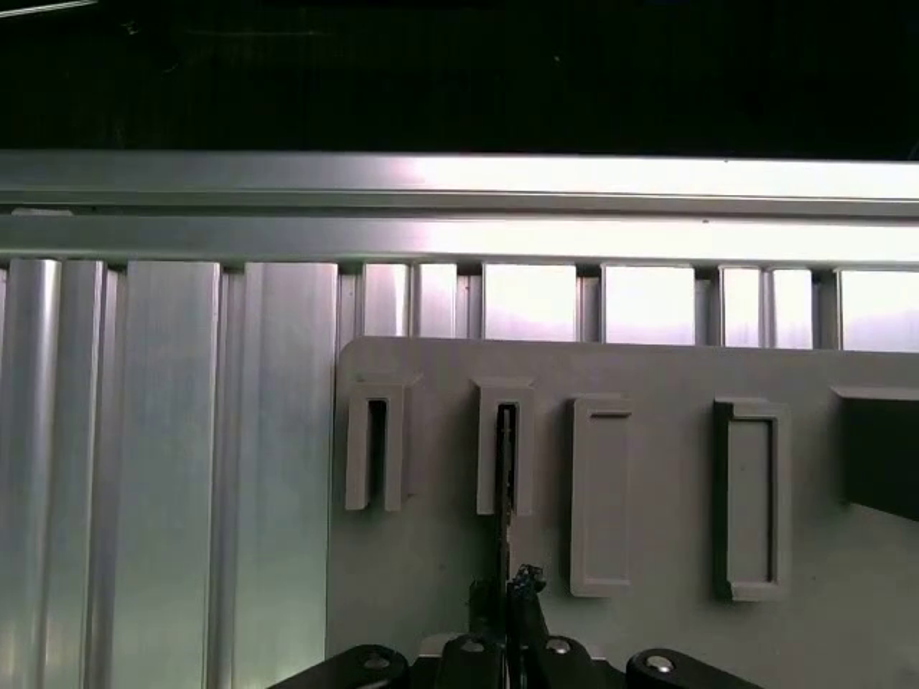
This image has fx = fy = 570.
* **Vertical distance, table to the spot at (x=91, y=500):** 0 inches
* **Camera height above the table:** 7 inches
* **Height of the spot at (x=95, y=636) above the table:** 0 inches
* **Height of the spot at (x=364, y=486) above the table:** 1 inch
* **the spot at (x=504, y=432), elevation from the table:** 1 inch
